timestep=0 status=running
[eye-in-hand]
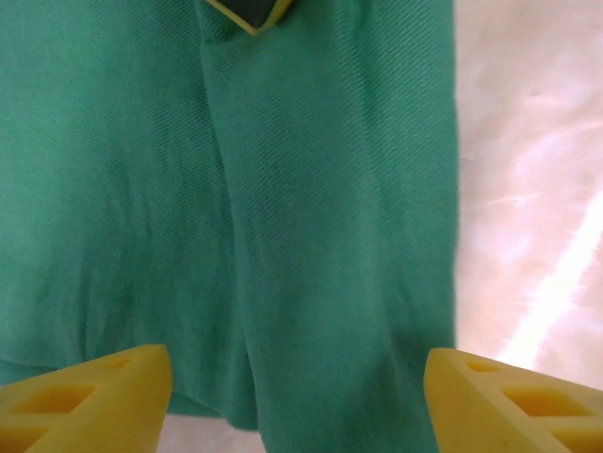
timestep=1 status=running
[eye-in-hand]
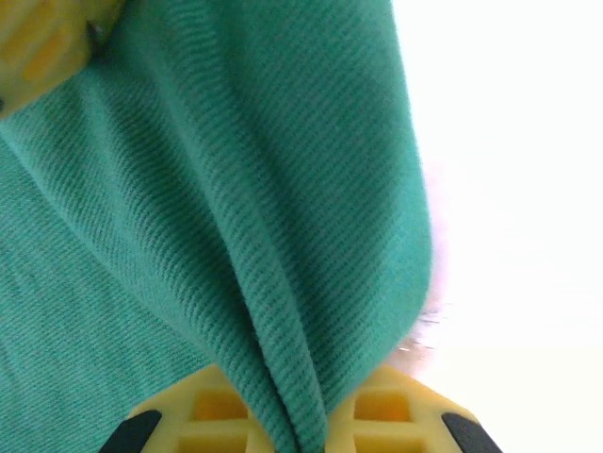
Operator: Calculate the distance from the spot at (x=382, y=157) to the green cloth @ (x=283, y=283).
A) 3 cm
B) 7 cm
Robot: A
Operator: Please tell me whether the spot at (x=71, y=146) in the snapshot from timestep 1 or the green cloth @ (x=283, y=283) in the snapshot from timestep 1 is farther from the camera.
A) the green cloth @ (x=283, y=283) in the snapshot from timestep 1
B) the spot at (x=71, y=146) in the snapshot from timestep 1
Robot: B
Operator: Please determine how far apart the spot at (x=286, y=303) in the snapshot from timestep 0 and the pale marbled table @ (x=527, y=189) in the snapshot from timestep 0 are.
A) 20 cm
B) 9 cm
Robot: B
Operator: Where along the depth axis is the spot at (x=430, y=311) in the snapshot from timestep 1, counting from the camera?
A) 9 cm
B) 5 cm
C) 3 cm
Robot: A
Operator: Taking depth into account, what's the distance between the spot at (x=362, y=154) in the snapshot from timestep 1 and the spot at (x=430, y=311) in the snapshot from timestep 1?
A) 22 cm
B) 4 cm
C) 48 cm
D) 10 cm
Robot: B
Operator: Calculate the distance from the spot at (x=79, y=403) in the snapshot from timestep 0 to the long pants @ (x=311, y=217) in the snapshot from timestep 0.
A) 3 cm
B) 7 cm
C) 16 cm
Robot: B
